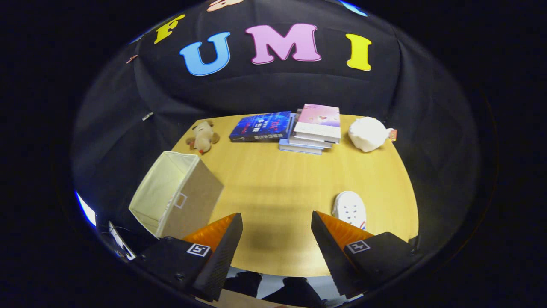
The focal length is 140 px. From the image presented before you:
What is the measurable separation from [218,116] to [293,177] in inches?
30.40

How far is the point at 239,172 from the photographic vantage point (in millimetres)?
488

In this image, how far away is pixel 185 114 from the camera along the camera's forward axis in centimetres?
88.5

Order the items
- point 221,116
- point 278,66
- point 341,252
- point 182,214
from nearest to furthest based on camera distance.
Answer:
point 341,252
point 182,214
point 278,66
point 221,116

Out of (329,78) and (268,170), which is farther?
(329,78)

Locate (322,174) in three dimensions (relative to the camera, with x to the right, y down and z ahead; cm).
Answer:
(14.6, 5.5, 43.6)

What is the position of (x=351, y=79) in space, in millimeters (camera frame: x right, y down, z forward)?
(409, -506, 570)

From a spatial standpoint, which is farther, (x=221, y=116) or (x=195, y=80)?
(x=221, y=116)

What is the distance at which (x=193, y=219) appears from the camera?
0.298 metres

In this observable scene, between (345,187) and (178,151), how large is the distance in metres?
0.836

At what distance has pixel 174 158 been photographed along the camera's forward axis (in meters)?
0.380

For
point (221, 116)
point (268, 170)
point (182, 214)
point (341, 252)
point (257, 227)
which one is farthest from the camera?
point (221, 116)

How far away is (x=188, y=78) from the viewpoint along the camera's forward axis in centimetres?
62.3

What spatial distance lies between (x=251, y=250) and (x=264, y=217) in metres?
0.116

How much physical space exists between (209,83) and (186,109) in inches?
13.64

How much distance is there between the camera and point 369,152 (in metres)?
0.473

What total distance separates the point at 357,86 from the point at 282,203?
31.28 inches

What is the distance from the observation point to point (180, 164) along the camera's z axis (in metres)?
0.397

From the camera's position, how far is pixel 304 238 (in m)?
0.294

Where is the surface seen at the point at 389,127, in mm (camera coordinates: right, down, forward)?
(817, -265, 750)

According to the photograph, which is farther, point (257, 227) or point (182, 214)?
point (257, 227)

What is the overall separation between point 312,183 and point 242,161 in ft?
0.904

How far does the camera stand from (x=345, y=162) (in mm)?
456
